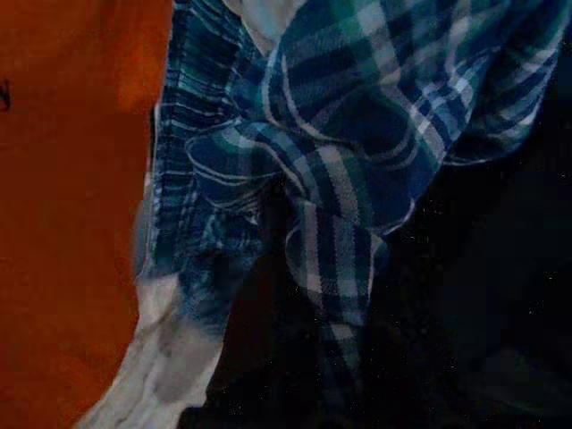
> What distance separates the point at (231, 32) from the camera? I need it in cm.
11 cm.
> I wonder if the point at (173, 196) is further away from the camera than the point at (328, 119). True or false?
True.
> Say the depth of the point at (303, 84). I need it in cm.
6 cm.
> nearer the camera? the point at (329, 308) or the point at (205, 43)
The point at (329, 308).
